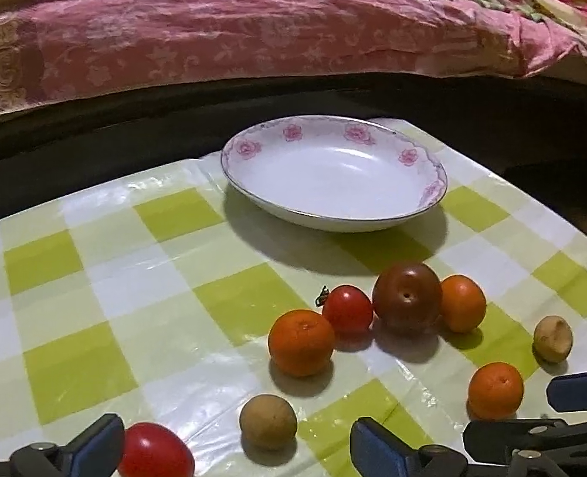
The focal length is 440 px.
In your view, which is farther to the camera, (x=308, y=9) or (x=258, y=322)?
(x=308, y=9)

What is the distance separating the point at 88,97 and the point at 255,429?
0.326 metres

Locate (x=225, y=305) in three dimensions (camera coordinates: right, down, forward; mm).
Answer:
(-41, 40, 261)

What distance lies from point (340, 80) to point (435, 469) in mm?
453

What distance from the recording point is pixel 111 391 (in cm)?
20.0

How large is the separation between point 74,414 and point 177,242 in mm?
153

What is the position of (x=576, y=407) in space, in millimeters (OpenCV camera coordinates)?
(139, 71, 165)

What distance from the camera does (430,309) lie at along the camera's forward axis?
0.758ft

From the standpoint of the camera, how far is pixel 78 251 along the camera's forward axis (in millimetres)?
293

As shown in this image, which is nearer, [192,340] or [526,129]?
[192,340]

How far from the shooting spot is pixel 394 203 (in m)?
0.355

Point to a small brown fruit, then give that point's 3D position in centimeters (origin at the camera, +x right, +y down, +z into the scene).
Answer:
[268,422], at (-1.0, 7.9, 17.7)

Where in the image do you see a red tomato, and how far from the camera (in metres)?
(156,458), 0.150 metres

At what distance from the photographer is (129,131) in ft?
1.229

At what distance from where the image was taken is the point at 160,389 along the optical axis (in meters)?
0.205

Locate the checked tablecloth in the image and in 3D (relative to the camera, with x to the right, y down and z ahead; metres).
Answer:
[70, 290], at (-0.146, 0.030, 0.260)

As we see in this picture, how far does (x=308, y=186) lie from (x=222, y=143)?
4.41 inches

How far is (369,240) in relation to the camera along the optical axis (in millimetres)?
324

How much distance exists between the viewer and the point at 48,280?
266 millimetres

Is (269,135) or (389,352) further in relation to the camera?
(269,135)
